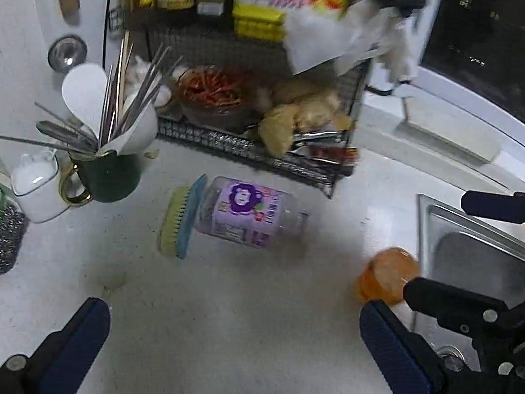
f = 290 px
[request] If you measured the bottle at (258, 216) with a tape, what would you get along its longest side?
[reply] About 11.6 centimeters
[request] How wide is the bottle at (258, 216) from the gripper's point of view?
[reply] About 6.7 centimeters
